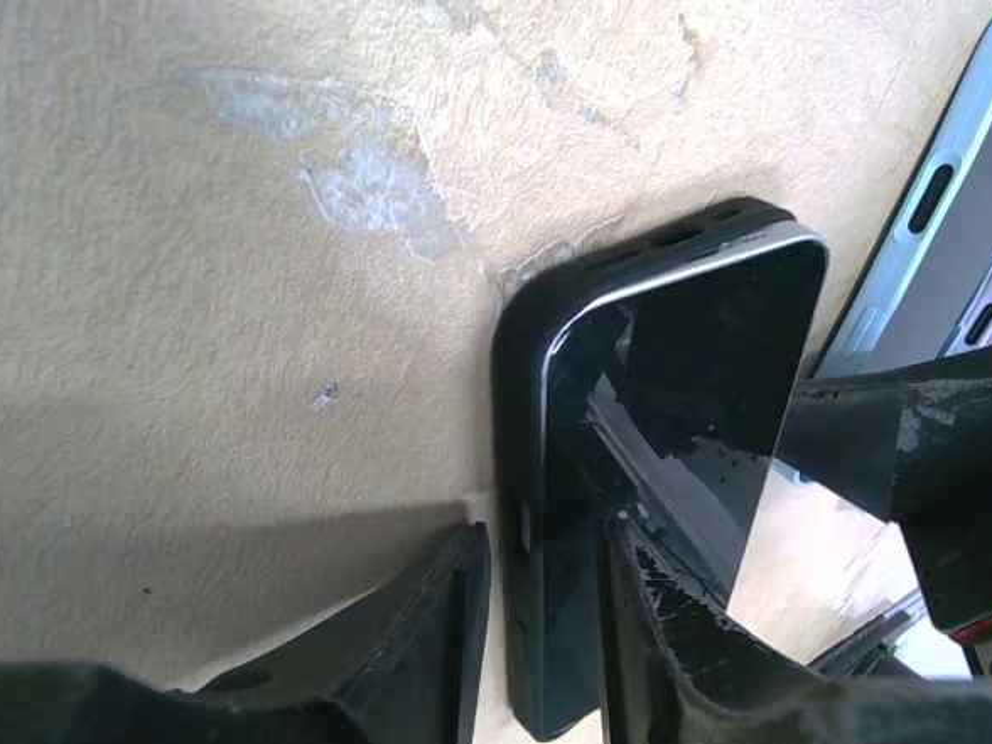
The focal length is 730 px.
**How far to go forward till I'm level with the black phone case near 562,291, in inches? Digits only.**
0.6

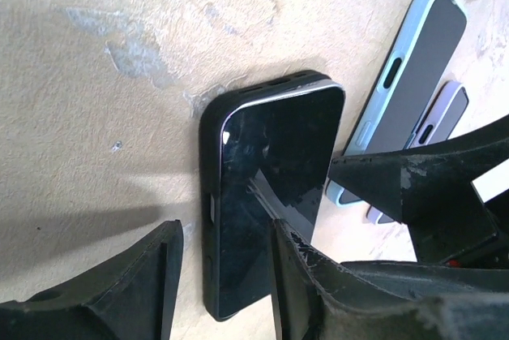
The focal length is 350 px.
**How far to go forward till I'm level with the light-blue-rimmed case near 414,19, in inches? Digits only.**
4.7

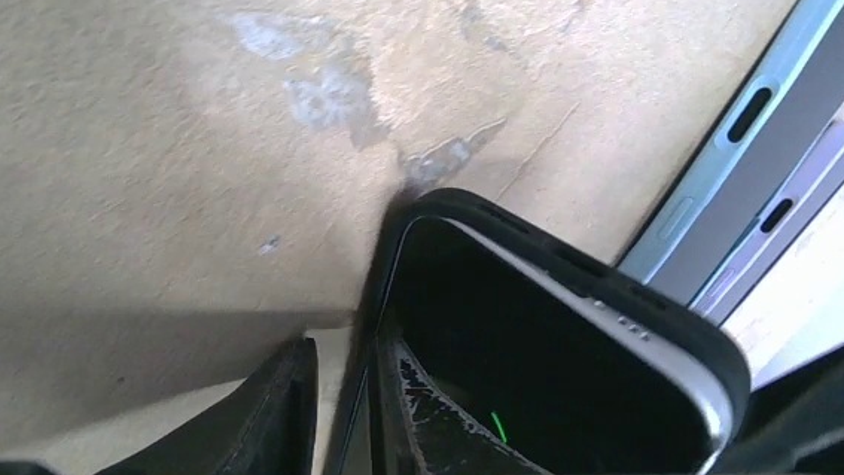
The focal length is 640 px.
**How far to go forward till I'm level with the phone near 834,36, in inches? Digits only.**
4.0

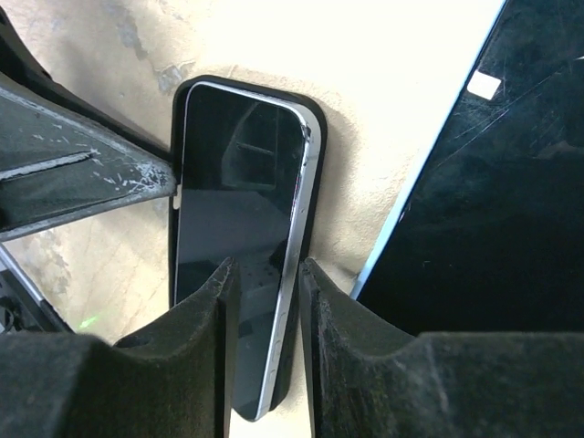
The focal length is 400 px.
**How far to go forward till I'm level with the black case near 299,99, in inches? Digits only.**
1.7

